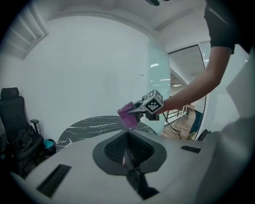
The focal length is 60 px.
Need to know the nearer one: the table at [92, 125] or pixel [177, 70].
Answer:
the table at [92, 125]
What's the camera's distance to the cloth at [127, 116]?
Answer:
34.8cm
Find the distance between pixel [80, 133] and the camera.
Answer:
37.1cm
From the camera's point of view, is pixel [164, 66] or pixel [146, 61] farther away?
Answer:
pixel [164, 66]
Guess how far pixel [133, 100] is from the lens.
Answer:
98.8cm
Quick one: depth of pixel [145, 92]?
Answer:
106.0cm
